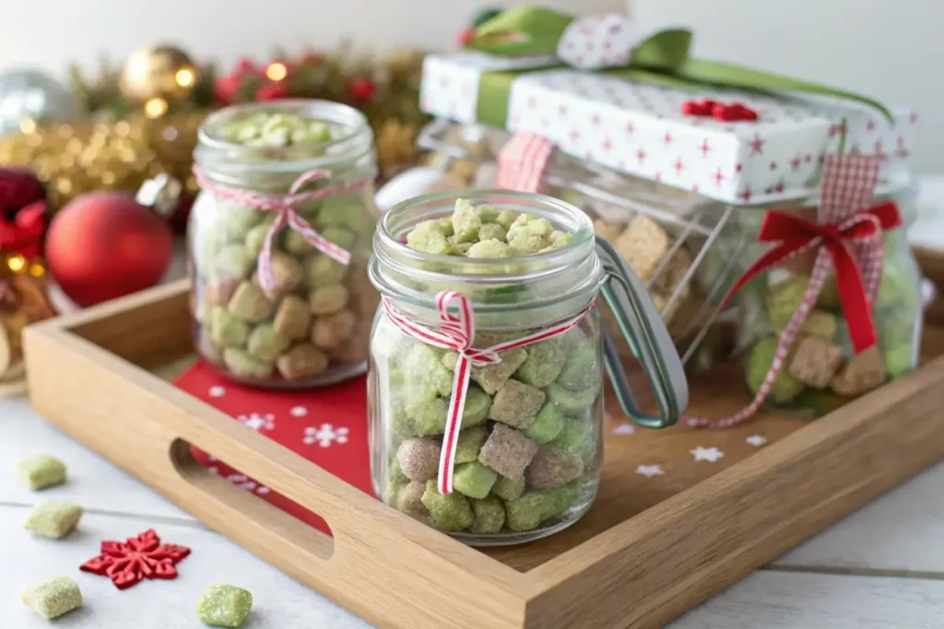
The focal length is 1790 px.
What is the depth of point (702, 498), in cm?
56.0
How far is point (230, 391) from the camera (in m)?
0.682
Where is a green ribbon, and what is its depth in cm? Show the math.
Pixel: (640, 64)
Edges: (466, 44), (890, 112)
Size in pixels = sqrt((890 - 466)^2 + (112 - 44)^2) = 429 px
Actual size: about 17.4 cm
Depth = focal length * actual size / size in pixels = 1790 * 17.4 / 429 = 72.6 cm
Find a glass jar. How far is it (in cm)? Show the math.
Pixel: (501, 405)
Edges: (470, 541), (544, 196)
Size in pixels = sqrt((544 - 470)^2 + (541 - 196)^2) = 353 px
Actual size: about 10.9 cm
Depth = focal length * actual size / size in pixels = 1790 * 10.9 / 353 = 55.3 cm
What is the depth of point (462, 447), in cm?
54.2
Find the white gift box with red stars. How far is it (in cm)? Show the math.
Pixel: (677, 134)
Edges: (420, 89), (907, 165)
Size in pixels = sqrt((907 - 420)^2 + (165 - 89)^2) = 493 px
Actual size: about 18.3 cm
Depth = focal length * actual size / size in pixels = 1790 * 18.3 / 493 = 66.4 cm
